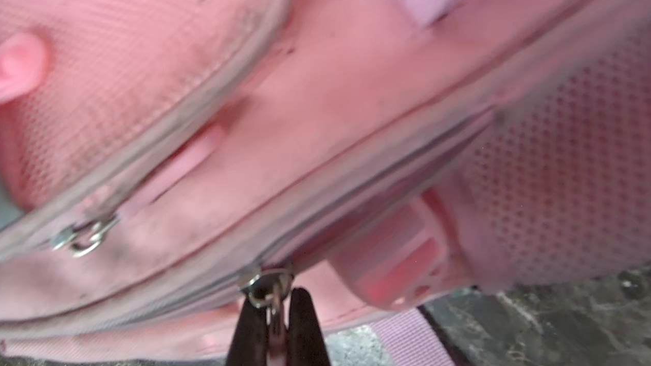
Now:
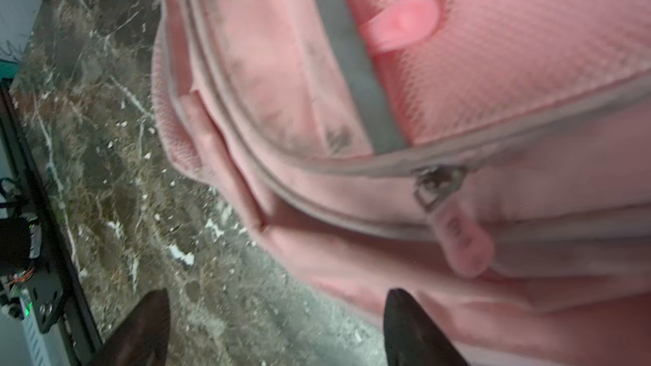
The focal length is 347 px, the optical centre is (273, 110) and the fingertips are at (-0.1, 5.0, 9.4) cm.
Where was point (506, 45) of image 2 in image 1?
[108, 78]
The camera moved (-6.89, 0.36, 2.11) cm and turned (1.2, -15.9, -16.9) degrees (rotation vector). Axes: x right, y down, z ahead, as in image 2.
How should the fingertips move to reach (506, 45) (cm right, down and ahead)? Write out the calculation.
Same point in image 1: (108, 78)
Lens distortion: small
Corrected for the turn = (108, 78) rotated by (-1.2, 15.9, 16.9) degrees = (227, 58)
Parallax in x = 227 - 506 = -279 px
Pixels from centre = 227 - 273 = -46 px
Depth = (focal length * move right - pixels from centre * move ahead) / parallax = (347 * (-6.89) - (-46) * 2.11) / (-279) = (-2390.83 - (-97.06)) / (-279) = -2293.77 / (-279) = 8.2 cm
Right of the camera = (x - centre x) * depth / focal length = (506 - 273) * 8.2 / 347 = 5.5 cm
Down from the camera = (y - centre y) * depth / focal length = (45 - 110) * 8.2 / 347 = -1.5 cm
Offset = (right, down, depth) - fingertips = (5.5, -1.5, 8.2) - (-0.1, 5.0, 9.4) = (5.6, -6.5, -1.2) cm
If I closed now, would that point be between the fingertips? no
